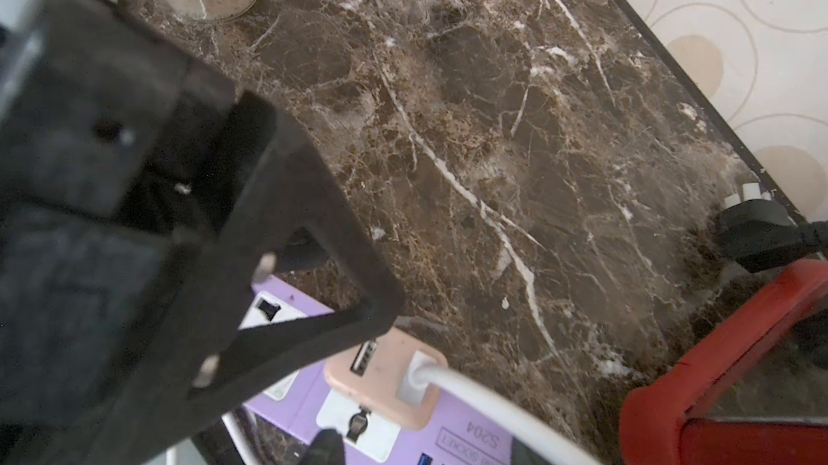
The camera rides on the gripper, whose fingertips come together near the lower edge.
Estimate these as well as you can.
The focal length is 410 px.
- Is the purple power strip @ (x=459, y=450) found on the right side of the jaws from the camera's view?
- Yes
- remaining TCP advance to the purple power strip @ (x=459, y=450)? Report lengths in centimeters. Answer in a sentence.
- I'd say 5.2 centimetres.
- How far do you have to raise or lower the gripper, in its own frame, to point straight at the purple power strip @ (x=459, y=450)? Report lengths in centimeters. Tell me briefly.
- 7.5 centimetres down in the wrist view.
